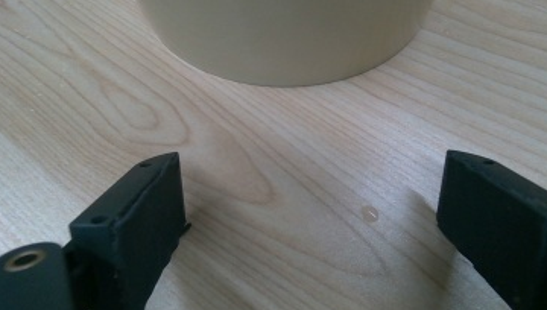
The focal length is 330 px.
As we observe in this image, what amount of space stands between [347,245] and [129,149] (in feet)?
0.257

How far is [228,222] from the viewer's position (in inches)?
4.00

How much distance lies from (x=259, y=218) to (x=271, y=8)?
62 millimetres

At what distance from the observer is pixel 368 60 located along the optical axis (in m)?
0.121

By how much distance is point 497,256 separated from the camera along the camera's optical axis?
6.6 centimetres

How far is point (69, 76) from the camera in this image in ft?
0.427

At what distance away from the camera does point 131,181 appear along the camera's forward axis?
0.072m

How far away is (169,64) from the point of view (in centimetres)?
13.2

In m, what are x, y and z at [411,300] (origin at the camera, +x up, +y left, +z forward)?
(-0.040, -0.038, 0.090)

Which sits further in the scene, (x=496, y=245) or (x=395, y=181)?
(x=395, y=181)

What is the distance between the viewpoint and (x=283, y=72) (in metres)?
0.118

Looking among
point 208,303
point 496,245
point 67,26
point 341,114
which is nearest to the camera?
point 496,245

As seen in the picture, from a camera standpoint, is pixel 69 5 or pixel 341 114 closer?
pixel 341 114

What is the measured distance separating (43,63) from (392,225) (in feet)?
0.479

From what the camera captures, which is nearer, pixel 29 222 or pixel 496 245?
pixel 496 245

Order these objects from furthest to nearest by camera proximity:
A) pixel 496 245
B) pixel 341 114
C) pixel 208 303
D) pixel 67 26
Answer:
pixel 67 26 > pixel 341 114 > pixel 208 303 > pixel 496 245

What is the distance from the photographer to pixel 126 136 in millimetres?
117

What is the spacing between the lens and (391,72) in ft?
0.419

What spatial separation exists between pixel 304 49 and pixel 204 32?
0.034m

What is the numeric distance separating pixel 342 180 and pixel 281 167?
20 mm

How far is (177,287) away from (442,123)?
102 millimetres

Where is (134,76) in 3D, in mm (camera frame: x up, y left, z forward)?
(31, 54, 129)

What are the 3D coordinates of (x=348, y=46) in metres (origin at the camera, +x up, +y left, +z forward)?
(0.037, -0.026, 0.111)
